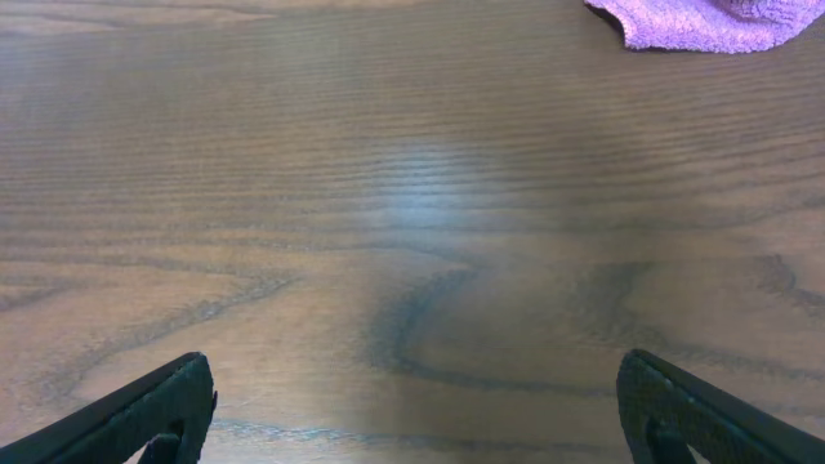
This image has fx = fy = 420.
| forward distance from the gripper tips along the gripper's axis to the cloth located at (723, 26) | 0.18 meters. |
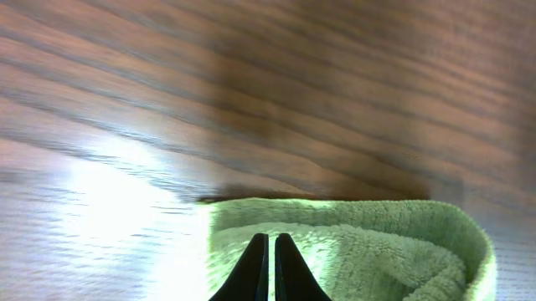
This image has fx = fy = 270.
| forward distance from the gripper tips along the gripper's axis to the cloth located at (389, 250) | 0.04 meters. |
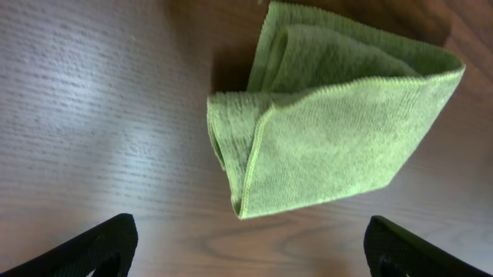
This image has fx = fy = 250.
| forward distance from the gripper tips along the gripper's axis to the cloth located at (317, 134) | 0.07 meters. |
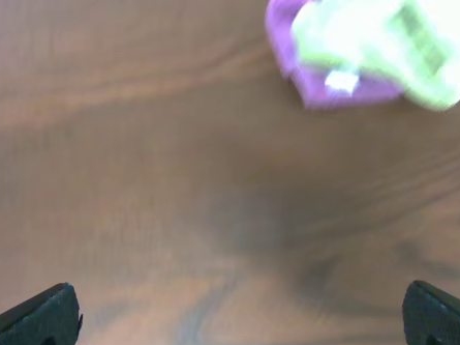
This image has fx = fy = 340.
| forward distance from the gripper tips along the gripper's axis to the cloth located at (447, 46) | 0.20 meters. |
